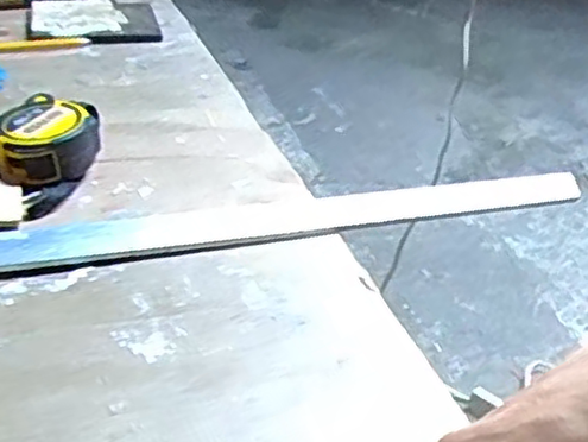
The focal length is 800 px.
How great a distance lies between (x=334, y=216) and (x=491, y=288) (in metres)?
1.384

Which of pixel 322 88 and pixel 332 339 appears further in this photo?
pixel 322 88

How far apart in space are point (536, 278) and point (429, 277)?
0.899ft

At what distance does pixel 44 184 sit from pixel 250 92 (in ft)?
7.163

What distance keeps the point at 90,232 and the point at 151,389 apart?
132 millimetres

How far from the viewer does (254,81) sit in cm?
278.5

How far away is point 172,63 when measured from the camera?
2.508 feet

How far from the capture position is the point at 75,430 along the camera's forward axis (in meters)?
0.357

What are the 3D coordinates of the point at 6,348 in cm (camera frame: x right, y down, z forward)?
(-14.1, 6.2, 40.0)

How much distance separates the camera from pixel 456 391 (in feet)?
4.935

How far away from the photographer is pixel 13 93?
671 millimetres

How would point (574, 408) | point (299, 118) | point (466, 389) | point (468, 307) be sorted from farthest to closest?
point (299, 118) > point (468, 307) > point (466, 389) > point (574, 408)

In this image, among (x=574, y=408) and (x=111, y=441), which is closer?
(x=574, y=408)

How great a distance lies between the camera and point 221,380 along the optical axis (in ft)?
1.293

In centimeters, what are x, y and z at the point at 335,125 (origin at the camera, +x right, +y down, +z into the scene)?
(13.2, -30.4, 253.1)

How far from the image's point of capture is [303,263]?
1.596 feet

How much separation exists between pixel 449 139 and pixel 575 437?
2350 millimetres

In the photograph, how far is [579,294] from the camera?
1.862 meters

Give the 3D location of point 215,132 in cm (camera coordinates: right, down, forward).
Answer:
(-6.2, -7.0, 63.4)

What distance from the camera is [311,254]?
1.622 feet

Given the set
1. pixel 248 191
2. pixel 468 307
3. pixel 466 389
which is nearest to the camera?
pixel 248 191

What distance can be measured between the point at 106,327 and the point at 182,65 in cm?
39.8

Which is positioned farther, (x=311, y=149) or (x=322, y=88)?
(x=322, y=88)
